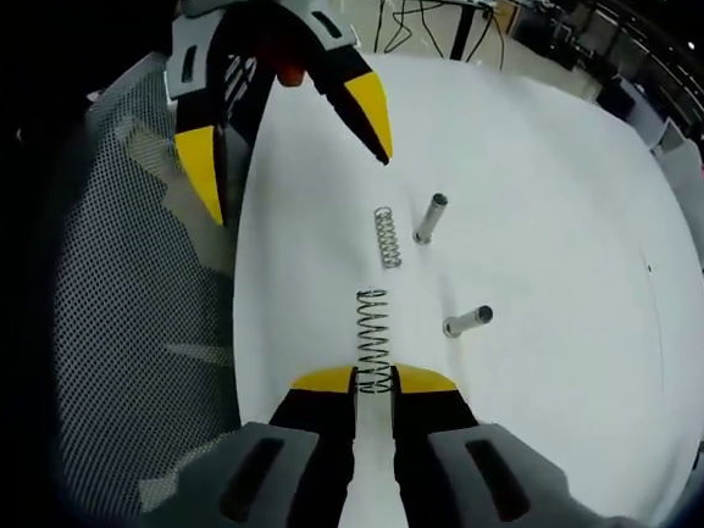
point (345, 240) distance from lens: 0.23 meters
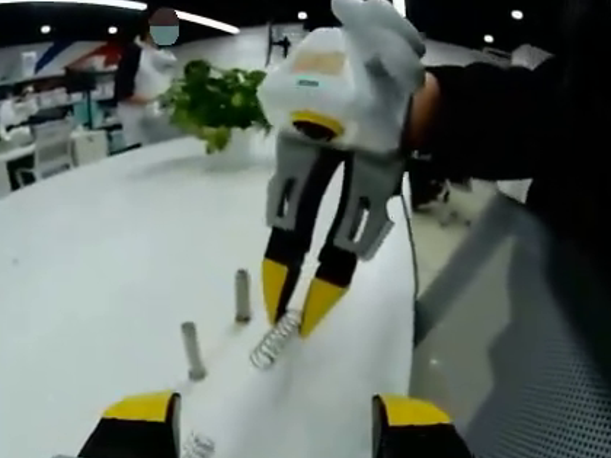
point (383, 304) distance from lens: 0.36 meters
